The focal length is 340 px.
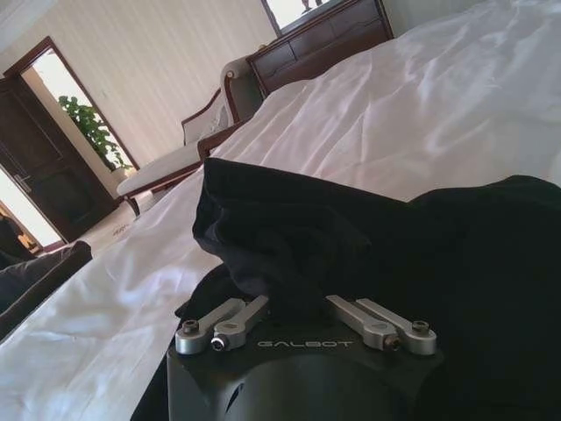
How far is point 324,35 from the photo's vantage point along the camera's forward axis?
2726 millimetres

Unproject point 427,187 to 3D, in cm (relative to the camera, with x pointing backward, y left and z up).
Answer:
(-31.3, -13.7, 2.5)

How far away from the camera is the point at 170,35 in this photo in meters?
3.462

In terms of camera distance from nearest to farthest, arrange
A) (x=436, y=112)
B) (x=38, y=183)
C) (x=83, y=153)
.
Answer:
1. (x=436, y=112)
2. (x=38, y=183)
3. (x=83, y=153)

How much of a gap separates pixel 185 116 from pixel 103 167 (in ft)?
6.229

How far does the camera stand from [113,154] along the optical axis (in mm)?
5285

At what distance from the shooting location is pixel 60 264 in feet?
1.873

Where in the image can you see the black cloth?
[351,246]

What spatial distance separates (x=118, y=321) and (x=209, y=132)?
9.753 ft

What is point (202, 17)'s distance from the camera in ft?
10.853

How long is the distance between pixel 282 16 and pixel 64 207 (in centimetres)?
336.3

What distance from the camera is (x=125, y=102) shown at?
3929 millimetres

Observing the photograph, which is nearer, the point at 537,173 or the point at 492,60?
the point at 537,173

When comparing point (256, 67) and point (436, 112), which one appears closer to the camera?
point (436, 112)

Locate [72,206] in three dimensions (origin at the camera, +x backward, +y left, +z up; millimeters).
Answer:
(-4313, 2578, 98)

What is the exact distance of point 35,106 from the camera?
4.193 meters

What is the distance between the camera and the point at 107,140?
5.145m

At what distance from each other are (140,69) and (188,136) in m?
0.858
